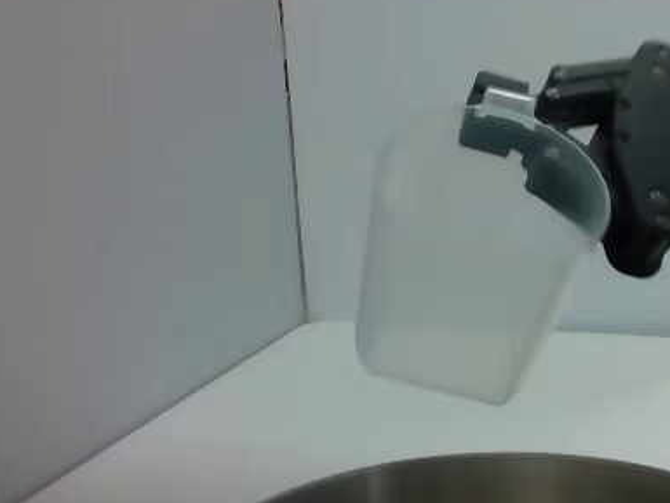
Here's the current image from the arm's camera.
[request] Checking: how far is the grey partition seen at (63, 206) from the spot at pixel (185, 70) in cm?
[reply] 16.2 cm.
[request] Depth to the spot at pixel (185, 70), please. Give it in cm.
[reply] 75.6 cm.
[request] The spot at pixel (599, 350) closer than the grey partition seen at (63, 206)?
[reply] Nope.
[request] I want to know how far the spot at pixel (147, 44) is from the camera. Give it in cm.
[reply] 71.4 cm.
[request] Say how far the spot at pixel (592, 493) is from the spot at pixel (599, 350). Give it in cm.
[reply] 42.0 cm.
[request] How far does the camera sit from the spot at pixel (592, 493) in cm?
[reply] 39.0 cm.
